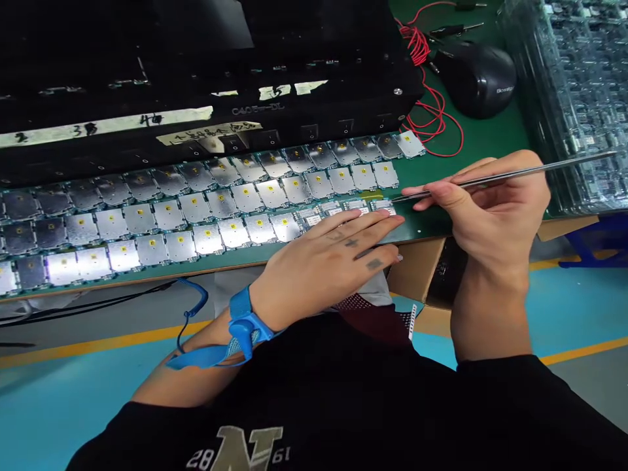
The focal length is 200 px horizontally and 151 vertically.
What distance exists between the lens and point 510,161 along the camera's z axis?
113 mm

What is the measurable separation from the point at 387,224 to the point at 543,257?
4.427ft

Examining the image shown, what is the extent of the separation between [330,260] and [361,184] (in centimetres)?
10.8

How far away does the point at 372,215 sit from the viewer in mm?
179

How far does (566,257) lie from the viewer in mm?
897

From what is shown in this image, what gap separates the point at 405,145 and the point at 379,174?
5.0 cm

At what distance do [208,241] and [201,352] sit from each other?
12.0 centimetres

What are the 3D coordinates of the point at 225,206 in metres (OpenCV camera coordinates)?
(-0.078, -0.034, 0.196)

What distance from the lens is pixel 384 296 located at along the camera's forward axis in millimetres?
383

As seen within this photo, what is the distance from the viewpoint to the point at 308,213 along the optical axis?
19.4cm

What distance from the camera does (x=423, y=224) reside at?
8.37 inches

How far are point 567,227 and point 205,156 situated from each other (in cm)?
97.9

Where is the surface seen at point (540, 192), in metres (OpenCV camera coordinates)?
(0.149, -0.038, 0.114)

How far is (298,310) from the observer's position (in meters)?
0.160

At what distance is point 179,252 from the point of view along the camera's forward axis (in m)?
0.194

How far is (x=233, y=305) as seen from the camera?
0.585ft

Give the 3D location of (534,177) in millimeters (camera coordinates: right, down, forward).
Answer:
(140, -49, 111)
